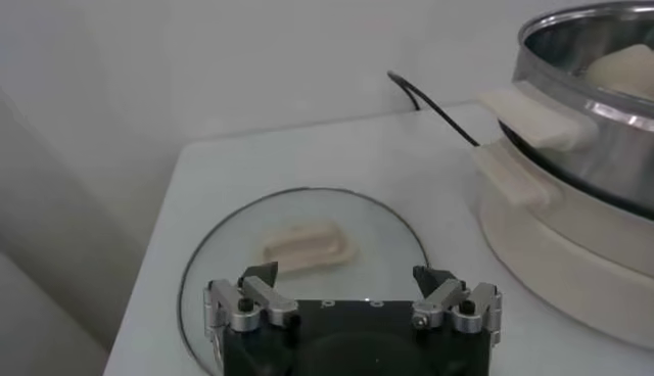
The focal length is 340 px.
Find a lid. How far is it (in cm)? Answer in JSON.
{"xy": [371, 276], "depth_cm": 36.0}
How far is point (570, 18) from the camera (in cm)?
35.7
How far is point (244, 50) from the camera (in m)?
0.53
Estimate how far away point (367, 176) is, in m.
0.50
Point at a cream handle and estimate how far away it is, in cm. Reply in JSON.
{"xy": [548, 125], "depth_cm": 23.7}
